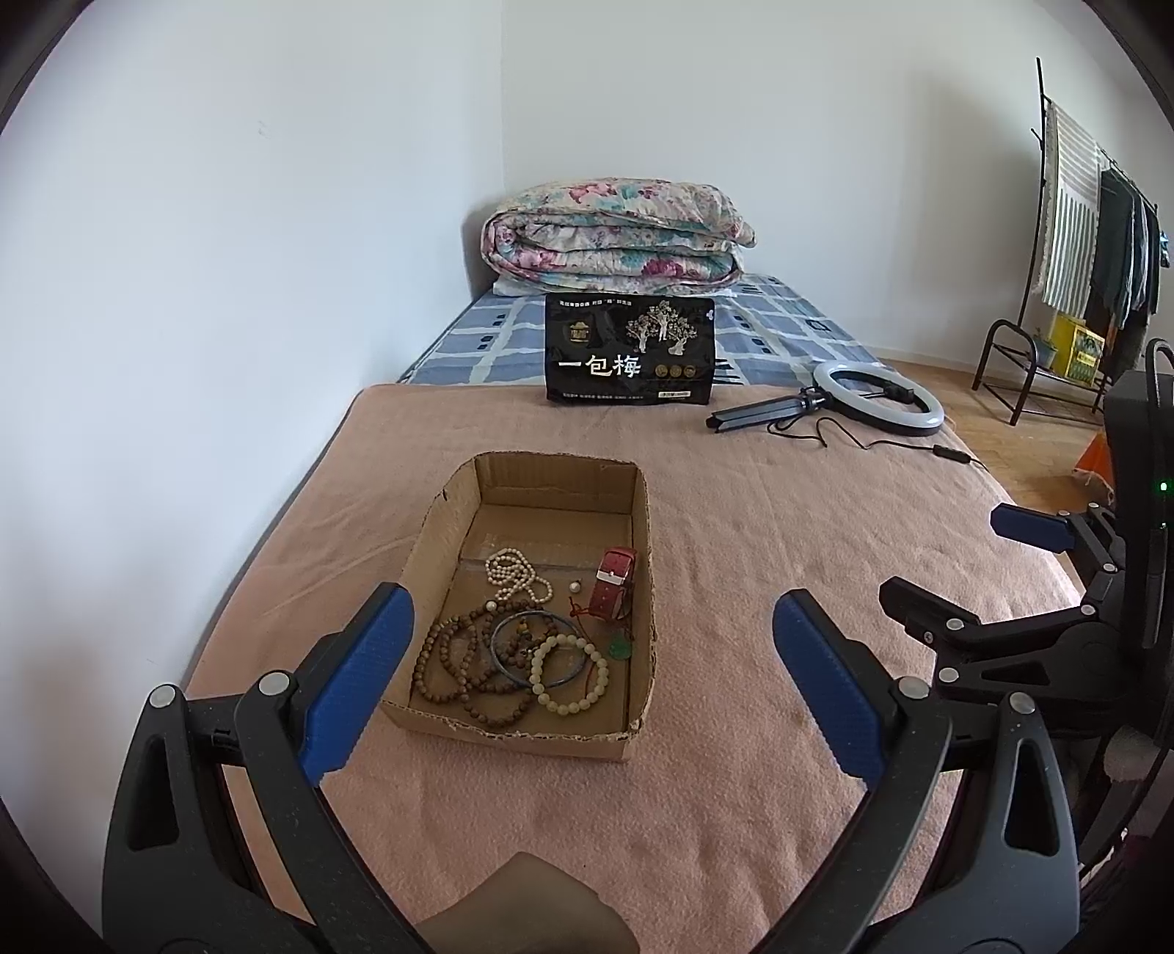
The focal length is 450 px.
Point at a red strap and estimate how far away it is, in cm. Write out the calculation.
Location: (613, 583)
Edges: (605, 620), (625, 547)
Span in the image = √((625 − 605)² + (620 − 547)²) = 76 px
Physical span ≈ 5.5 cm
Depth = focal length × physical span ÷ span in the image = 450 × 5.5 ÷ 76 = 32.6 cm
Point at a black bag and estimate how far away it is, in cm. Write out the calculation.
Location: (630, 351)
Edges: (544, 348), (715, 351)
Span in the image = √((715 − 544)² + (351 − 348)²) = 171 px
Physical span ≈ 23.6 cm
Depth = focal length × physical span ÷ span in the image = 450 × 23.6 ÷ 171 = 62.1 cm
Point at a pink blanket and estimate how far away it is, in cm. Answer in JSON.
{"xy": [734, 770], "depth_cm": 23.6}
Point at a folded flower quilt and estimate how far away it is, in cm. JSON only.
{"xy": [616, 235], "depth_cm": 110.3}
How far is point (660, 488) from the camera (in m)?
0.48
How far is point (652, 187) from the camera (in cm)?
104.0
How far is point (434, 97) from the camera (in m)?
0.73
